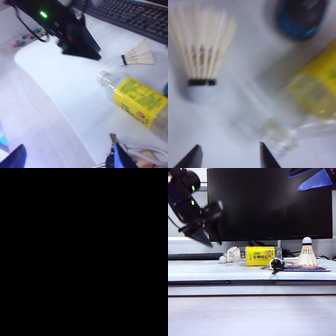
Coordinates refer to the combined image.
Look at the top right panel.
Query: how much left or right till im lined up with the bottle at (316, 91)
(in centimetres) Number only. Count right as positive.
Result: 6.9
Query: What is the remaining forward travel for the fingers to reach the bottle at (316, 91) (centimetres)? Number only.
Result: 5.3
